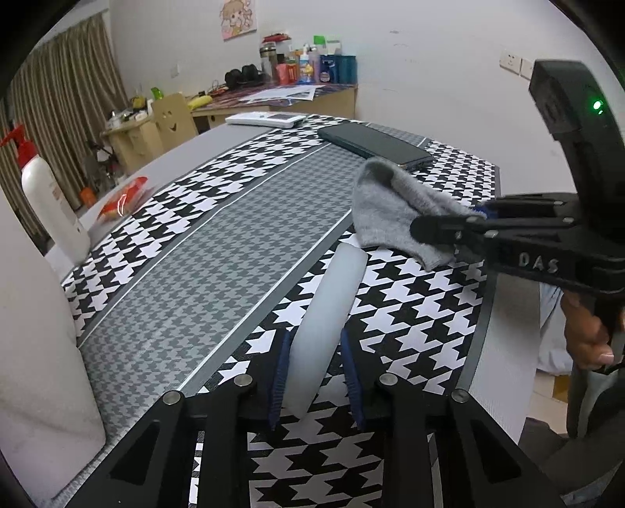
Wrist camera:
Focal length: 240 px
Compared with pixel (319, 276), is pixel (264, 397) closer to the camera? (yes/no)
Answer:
Yes.
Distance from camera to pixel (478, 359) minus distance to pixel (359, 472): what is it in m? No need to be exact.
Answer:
0.03
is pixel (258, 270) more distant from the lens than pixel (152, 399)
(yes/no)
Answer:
Yes.
